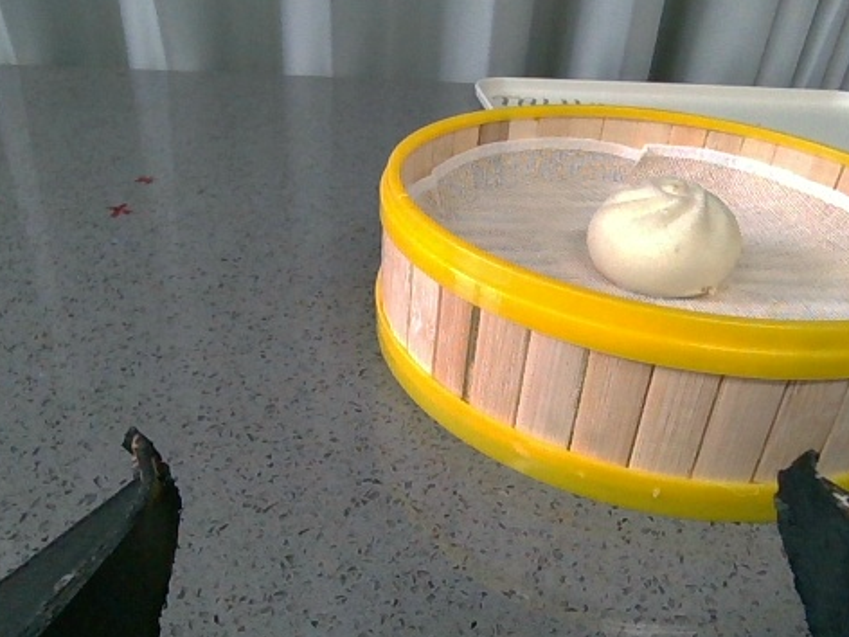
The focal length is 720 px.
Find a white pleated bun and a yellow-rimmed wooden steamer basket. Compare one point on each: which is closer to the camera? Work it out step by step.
White pleated bun: at (664, 238), depth ≈ 26.2 cm
Yellow-rimmed wooden steamer basket: at (625, 403), depth ≈ 20.1 cm
Comparison: 20.1 < 26.2
Closer: yellow-rimmed wooden steamer basket
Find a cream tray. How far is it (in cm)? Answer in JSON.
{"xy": [840, 117], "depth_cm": 66.7}
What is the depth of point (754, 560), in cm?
20.3
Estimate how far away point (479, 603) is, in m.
0.186
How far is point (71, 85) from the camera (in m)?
0.626
